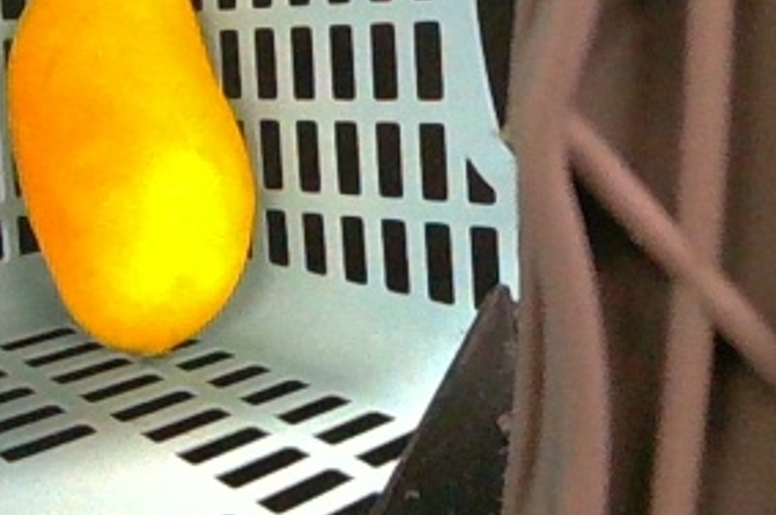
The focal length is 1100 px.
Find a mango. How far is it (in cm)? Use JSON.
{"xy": [130, 146], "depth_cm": 28.8}
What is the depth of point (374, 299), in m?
0.298
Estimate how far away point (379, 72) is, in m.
0.309
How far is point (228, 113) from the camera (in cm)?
31.1
